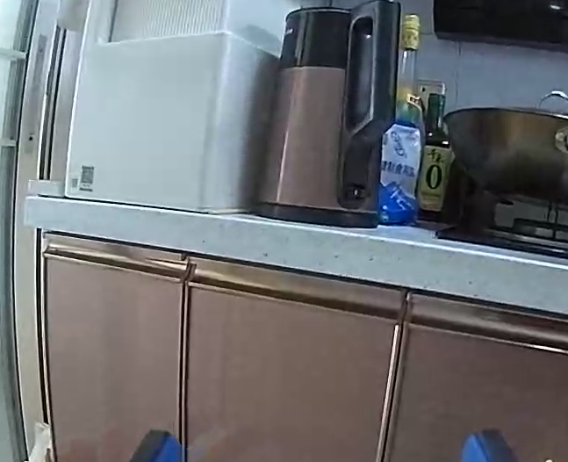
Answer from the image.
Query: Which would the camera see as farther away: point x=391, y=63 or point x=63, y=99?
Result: point x=63, y=99
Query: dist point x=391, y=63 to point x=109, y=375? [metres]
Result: 0.535
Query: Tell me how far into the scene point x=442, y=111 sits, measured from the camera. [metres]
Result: 0.992
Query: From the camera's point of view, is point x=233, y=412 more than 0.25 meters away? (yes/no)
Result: Yes.
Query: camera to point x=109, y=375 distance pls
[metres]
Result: 0.697
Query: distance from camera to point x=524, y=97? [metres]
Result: 0.986
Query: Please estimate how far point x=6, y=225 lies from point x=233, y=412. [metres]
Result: 0.608
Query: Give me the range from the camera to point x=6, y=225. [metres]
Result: 0.929
